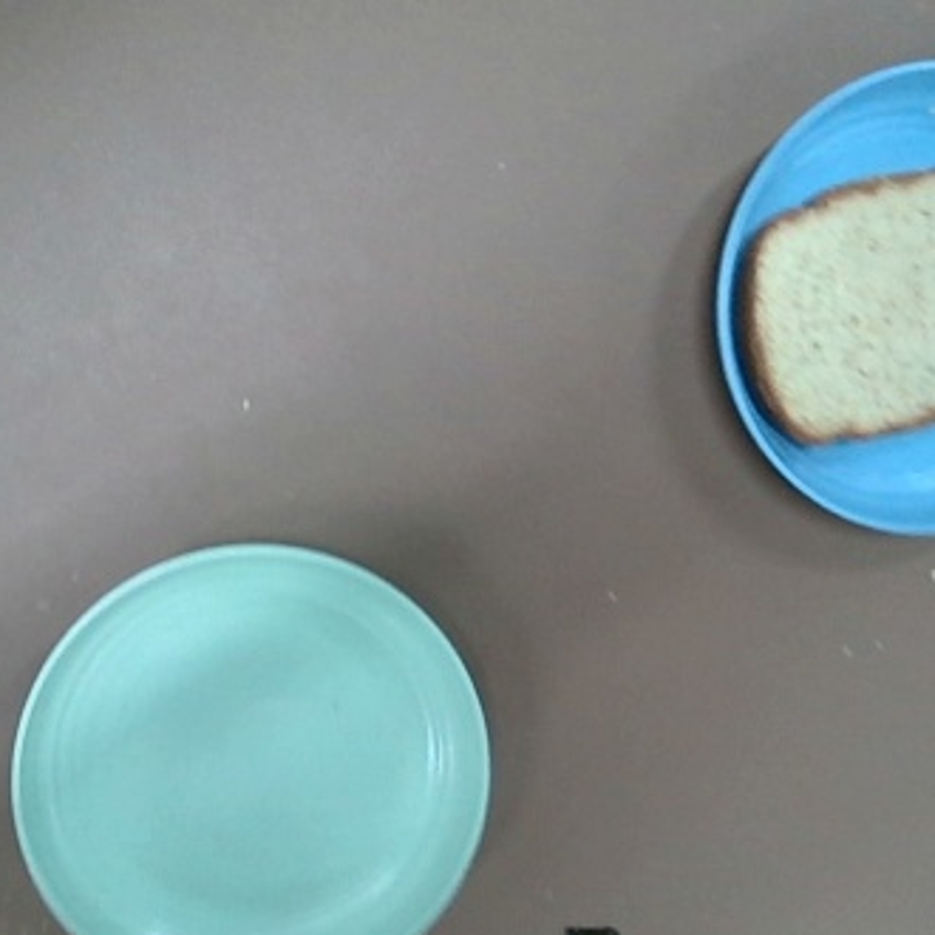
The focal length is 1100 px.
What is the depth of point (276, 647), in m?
0.468
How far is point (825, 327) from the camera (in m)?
0.465
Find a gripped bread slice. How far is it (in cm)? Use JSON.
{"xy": [899, 310], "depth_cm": 46.8}
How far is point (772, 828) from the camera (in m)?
0.513
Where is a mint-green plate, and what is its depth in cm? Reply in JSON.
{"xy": [256, 772], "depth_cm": 47.6}
